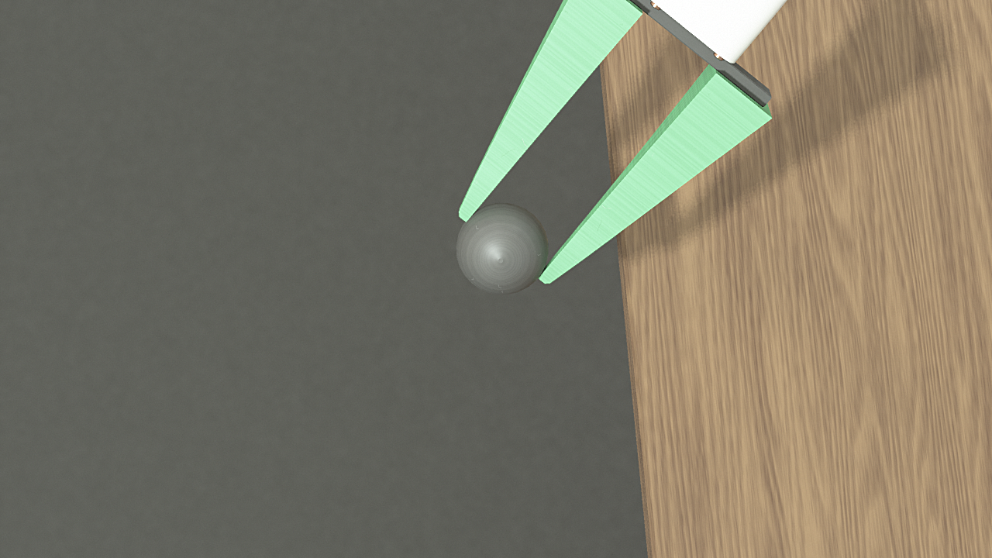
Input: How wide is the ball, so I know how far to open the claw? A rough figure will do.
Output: Best guess: 39 mm.
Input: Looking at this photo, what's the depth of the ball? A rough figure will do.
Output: Roughly 1113 mm from the viewpoint.
